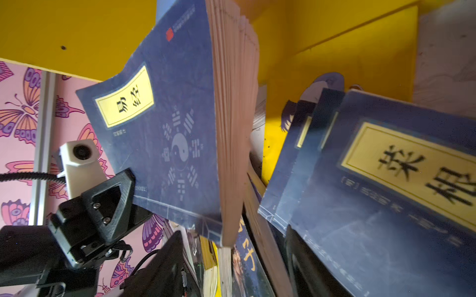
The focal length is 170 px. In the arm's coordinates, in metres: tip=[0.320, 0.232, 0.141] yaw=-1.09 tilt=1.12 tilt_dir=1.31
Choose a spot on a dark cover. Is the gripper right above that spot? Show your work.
Dark cover: at (156, 131)
Where the gripper would land: (231, 240)
Gap right in the picture ≈ -0.064 m
Gap up in the picture ≈ 0.068 m
Picture right, in the arm's axes = (cos(yaw), sin(yaw)) = (cos(-1.09), sin(-1.09)) = (0.462, -0.887)
Picture up, in the arm's axes = (-sin(yaw), cos(yaw)) = (0.887, 0.462)
Move = gap right · picture right + gap up · picture up = -0.064 · (0.462, -0.887) + 0.068 · (0.887, 0.462) = (0.031, 0.088) m
New position = tip + move = (0.320, 0.232) + (0.031, 0.088) = (0.351, 0.320) m
Length of the move = √(0.031² + 0.088²) = 0.093 m
Lined up (within 0.02 m)? 0.093 ≥ 0.02, so no
